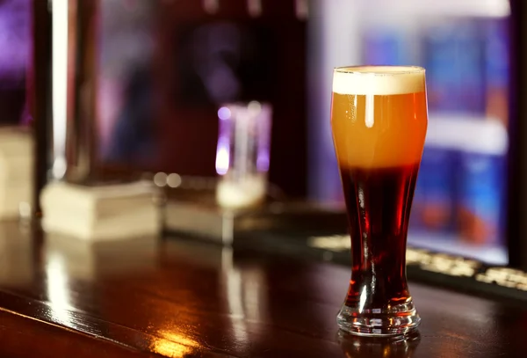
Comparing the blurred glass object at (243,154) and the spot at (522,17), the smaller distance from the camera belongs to the blurred glass object at (243,154).
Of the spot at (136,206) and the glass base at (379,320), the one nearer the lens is the glass base at (379,320).
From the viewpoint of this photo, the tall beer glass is 1.1 m away.
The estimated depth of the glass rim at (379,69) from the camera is 1.1 m.
